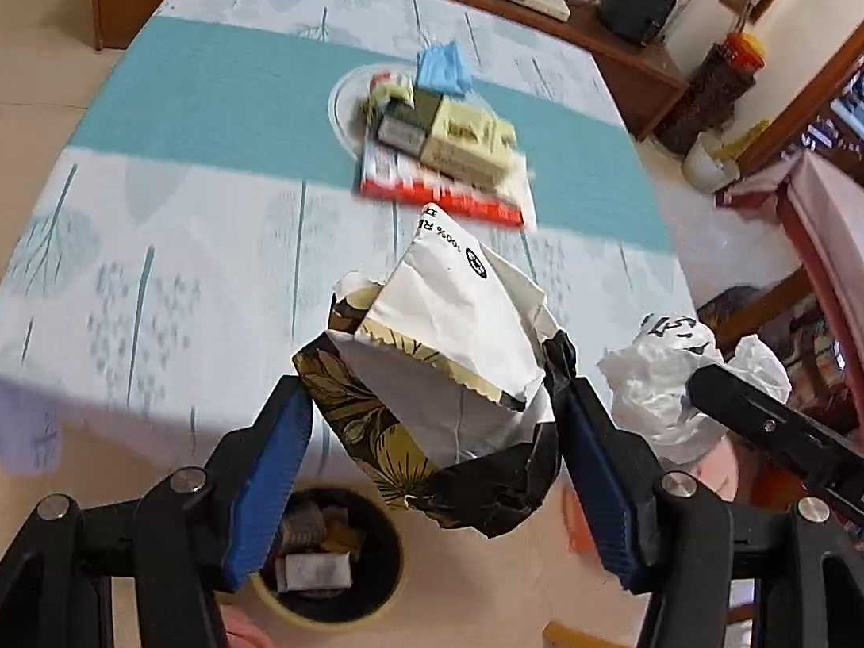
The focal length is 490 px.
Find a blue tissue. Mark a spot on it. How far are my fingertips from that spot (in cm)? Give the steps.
Where the fingertips would meet: pixel (426, 391), depth: about 13.1 cm
Blue tissue: pixel (439, 64), depth: about 55.0 cm
Forward = object depth - fingertip depth = 55.0 - 13.1 = 41.9 cm
Right of the fingertips: about 1.5 cm
Down from the fingertips: about -27.3 cm
Distance = sqrt(forward^2 + right^2 + down^2) = sqrt(41.9^2 + 1.5^2 + (-27.3)^2) = 50.0 cm
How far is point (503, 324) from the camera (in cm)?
10.6
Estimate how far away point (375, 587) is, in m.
0.660
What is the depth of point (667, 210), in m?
1.814
